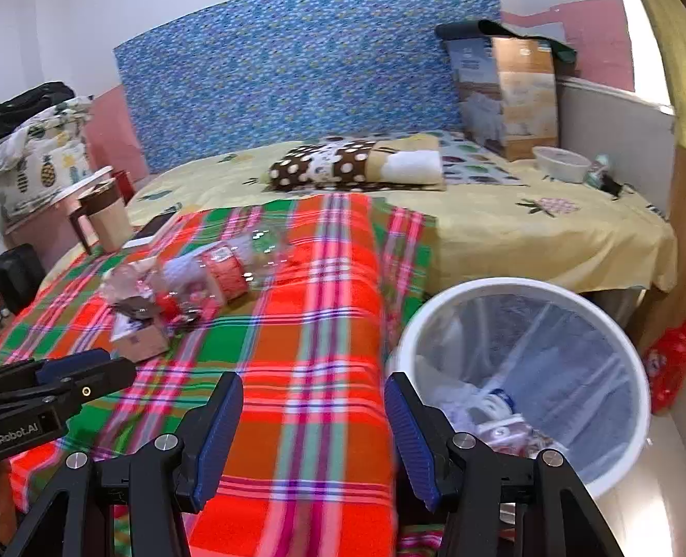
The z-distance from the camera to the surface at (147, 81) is 1.16 metres.
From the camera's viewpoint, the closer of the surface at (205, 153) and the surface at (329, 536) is the surface at (329, 536).
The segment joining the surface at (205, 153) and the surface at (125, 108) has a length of 0.55 metres.
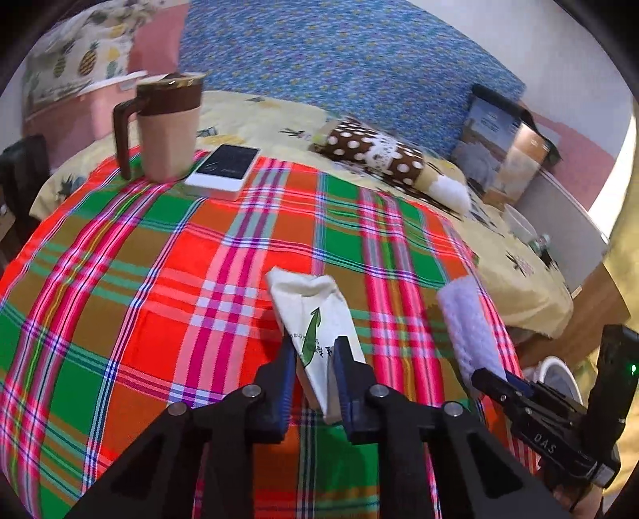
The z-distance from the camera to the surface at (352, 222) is 0.28 metres.
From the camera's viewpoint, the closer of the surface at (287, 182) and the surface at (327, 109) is the surface at (287, 182).
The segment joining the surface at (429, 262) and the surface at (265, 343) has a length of 0.22 metres.
